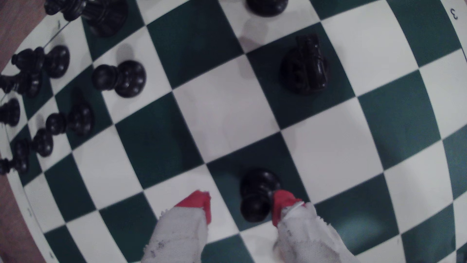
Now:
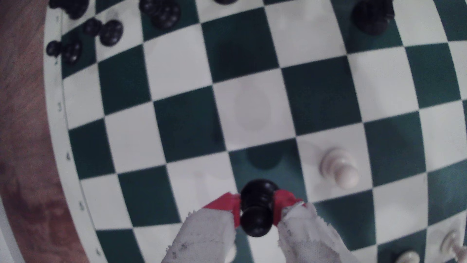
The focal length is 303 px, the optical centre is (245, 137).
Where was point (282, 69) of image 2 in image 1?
[208, 165]
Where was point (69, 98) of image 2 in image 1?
[34, 204]
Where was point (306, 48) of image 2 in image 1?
[230, 134]
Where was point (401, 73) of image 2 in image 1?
[355, 134]
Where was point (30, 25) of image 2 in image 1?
out of view
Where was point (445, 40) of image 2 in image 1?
[414, 67]
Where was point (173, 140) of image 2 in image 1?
[126, 245]
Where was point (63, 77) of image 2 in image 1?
[24, 184]
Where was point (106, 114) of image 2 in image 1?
[66, 221]
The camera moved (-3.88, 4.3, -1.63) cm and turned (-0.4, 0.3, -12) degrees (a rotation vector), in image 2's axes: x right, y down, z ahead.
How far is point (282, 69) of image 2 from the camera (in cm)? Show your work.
In image 1: (208, 165)
Lens distortion: small
With the camera's turn undone = (208, 165) rotated by (0.4, -0.3, 12) degrees = (202, 154)
Parallax in y = 154 - 69 = 85 px
Pixels from centre = 154 - 137 = 17 px
Depth = (focal length × move down - pixels from centre × move ahead) / parallax = (303 × 4.3 - 17 × (-1.63)) / 85 = (1302.9 - (-27.71)) / 85 = 1330.61 / 85 = 15.7 cm
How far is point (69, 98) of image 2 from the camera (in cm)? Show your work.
In image 1: (34, 204)
Lens distortion: too large to triangulate
Estimated depth ≈ 17.5 cm
